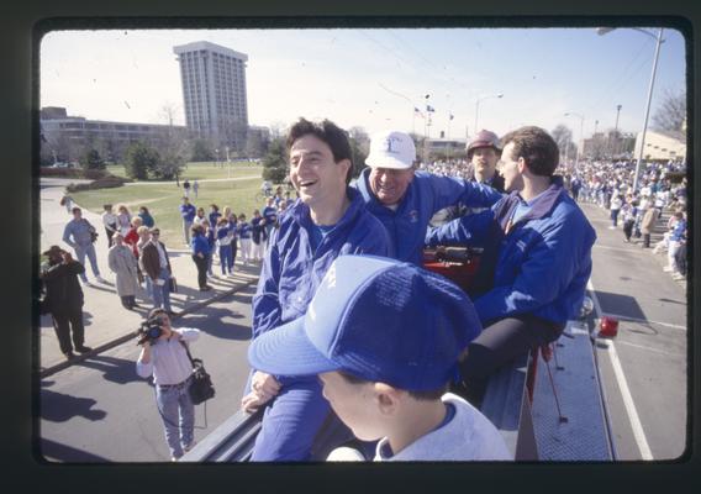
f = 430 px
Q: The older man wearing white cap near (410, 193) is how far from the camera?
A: approximately 6.5 feet
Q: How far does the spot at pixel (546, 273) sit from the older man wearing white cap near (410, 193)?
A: approximately 2.3 feet
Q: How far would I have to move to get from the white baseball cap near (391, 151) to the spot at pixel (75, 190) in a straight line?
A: approximately 4.0 feet
